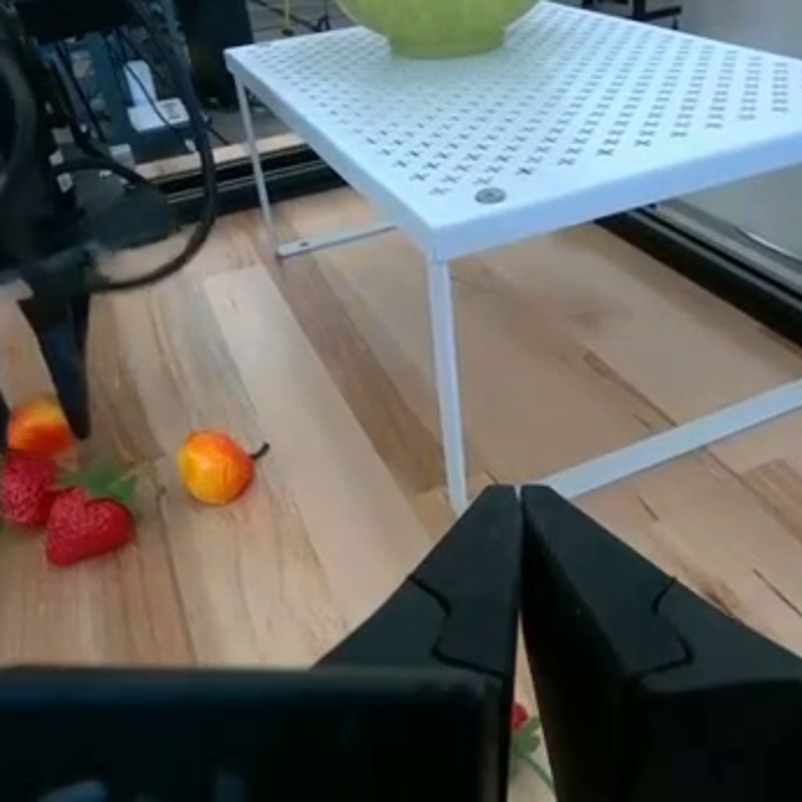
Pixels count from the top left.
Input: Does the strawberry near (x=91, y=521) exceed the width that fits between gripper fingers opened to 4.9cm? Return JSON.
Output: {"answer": false}
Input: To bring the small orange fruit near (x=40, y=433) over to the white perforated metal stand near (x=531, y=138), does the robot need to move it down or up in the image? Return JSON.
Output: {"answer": "up"}
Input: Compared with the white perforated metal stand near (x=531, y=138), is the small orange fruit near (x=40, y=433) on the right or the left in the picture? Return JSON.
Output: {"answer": "left"}
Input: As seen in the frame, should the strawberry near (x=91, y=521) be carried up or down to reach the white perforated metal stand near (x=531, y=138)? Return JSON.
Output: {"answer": "up"}
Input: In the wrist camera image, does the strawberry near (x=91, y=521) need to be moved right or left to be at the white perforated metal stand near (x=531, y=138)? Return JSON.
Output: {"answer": "right"}
